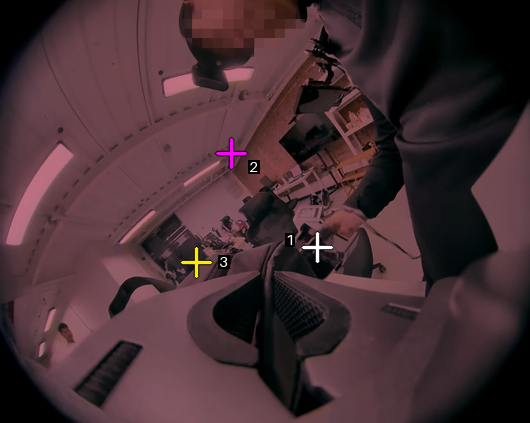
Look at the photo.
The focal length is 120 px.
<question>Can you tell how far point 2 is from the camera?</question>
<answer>14.0 feet</answer>
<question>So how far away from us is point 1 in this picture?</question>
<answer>0.8 feet</answer>
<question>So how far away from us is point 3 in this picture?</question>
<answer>6.5 feet</answer>
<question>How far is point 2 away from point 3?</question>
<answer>12.4 feet</answer>
